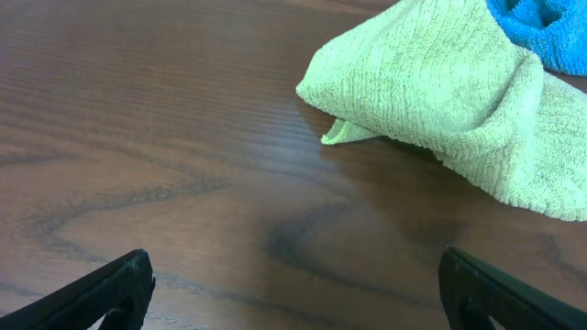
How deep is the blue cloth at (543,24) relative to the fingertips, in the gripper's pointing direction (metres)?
Still 0.199 m.

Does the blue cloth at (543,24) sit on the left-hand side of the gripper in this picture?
No.

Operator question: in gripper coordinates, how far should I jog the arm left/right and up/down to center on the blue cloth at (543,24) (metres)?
Move 0.207 m right and 0.075 m up.

